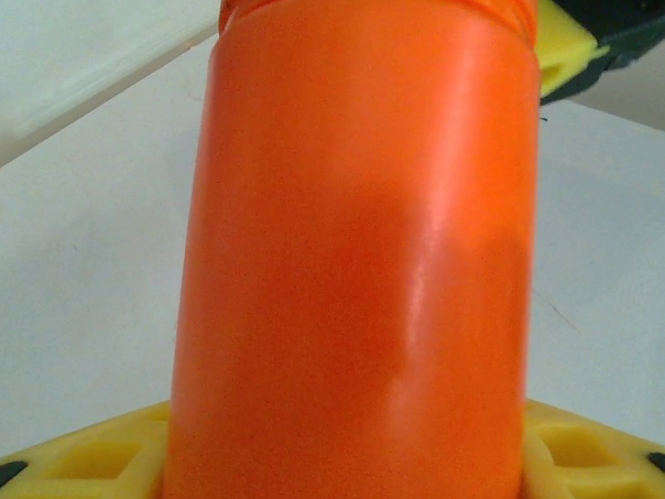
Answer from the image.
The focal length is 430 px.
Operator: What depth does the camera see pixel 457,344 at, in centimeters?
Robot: 5.6 centimeters.
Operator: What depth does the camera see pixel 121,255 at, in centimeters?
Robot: 32.7 centimeters.
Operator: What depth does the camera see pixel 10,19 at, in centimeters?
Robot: 34.9 centimeters.
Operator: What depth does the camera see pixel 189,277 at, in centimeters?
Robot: 6.4 centimeters.
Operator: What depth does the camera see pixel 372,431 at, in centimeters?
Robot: 5.3 centimeters.
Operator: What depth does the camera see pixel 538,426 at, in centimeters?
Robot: 7.0 centimeters.
